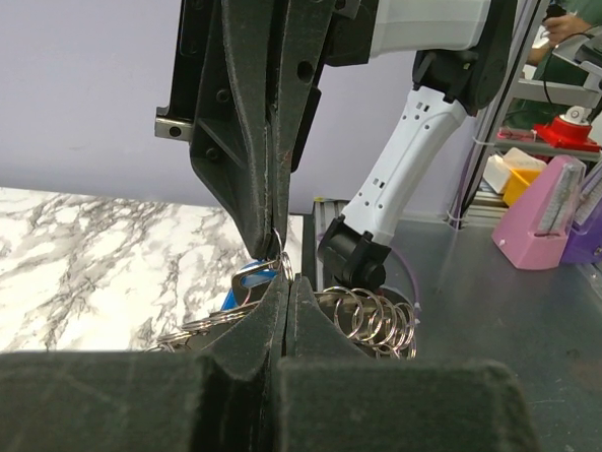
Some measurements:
pixel column 40, row 239 distance from pixel column 236, row 439 (m) = 0.75
lens-to-pixel column 394, row 202 distance (m) = 0.49
measured depth of pixel column 236, row 439 (m) = 0.05
